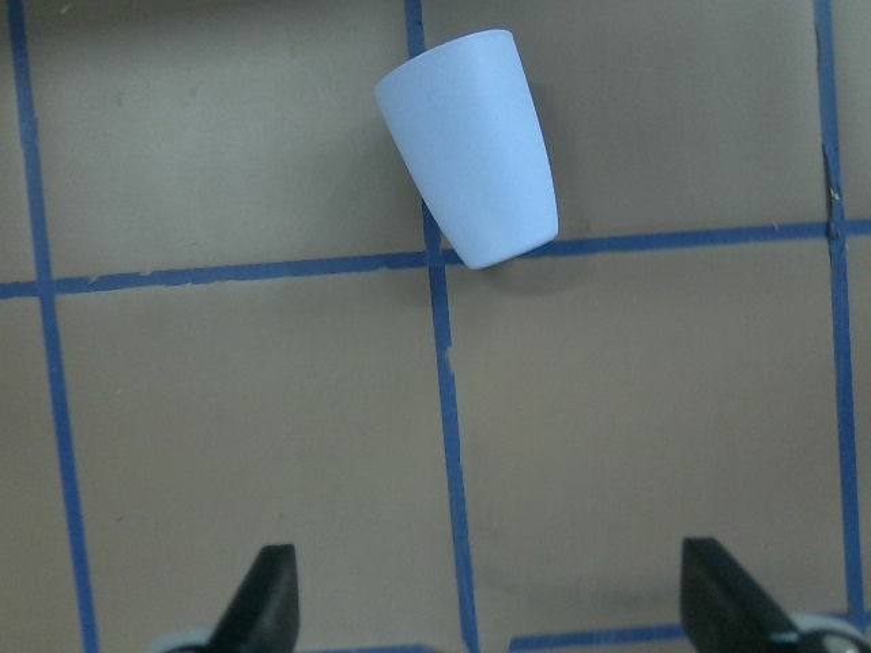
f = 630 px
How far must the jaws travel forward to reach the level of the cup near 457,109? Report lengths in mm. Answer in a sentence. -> Measured along the approach axis, the fingertips are short of the cup near 457,109 by 165 mm.
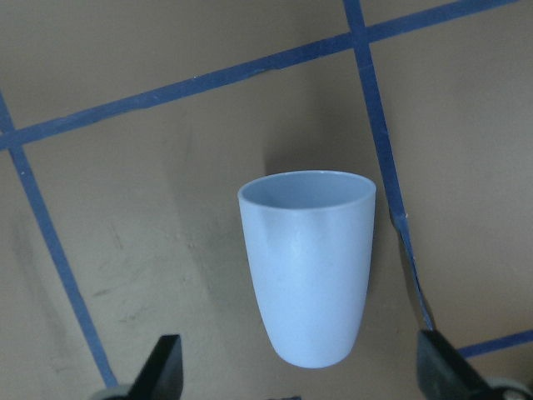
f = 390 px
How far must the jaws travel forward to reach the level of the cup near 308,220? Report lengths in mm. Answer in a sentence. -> Measured along the approach axis, the fingertips are short of the cup near 308,220 by 42 mm.
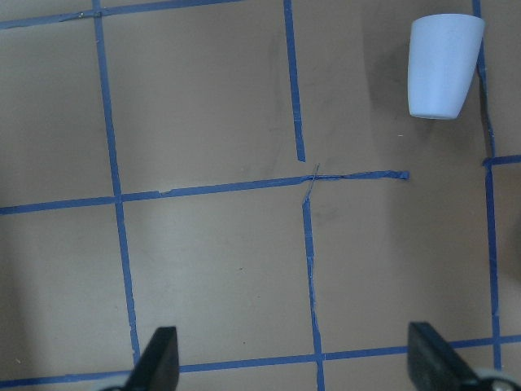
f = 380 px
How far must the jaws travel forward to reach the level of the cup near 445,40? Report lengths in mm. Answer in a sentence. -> Measured along the approach axis, the fingertips are short of the cup near 445,40 by 282 mm.
